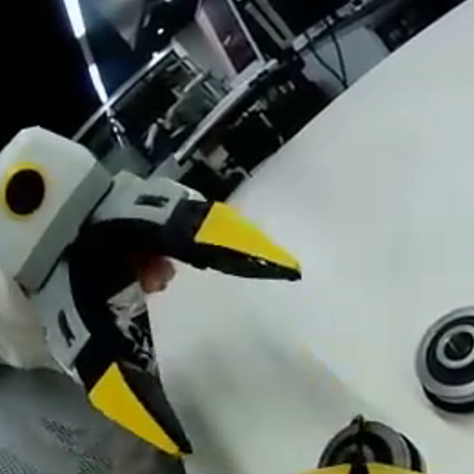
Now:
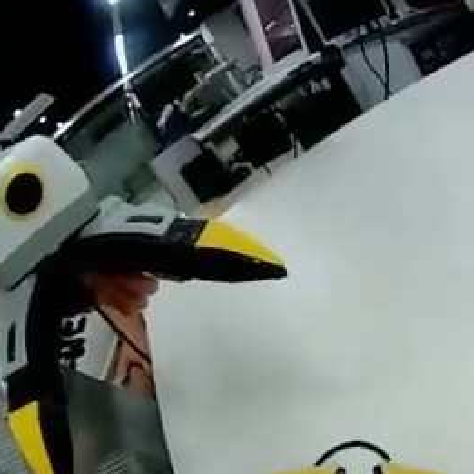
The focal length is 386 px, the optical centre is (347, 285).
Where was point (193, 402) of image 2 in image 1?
[189, 389]
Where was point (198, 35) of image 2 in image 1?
[171, 51]
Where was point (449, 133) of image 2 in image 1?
[390, 118]
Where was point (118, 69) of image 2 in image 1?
[98, 98]
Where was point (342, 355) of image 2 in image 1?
[295, 330]
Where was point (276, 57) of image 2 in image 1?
[238, 69]
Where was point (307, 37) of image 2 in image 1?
[262, 46]
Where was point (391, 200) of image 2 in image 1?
[338, 191]
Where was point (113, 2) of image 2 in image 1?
[80, 35]
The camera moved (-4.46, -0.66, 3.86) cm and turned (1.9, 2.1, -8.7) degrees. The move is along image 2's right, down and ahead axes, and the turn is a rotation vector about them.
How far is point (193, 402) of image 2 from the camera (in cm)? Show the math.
Same point in image 1: (189, 389)
Lens distortion: too large to triangulate
Depth by eye ≈ 23.5 cm
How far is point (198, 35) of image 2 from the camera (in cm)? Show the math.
Same point in image 1: (171, 51)
Lens distortion: too large to triangulate
Depth by eye ≈ 354.7 cm
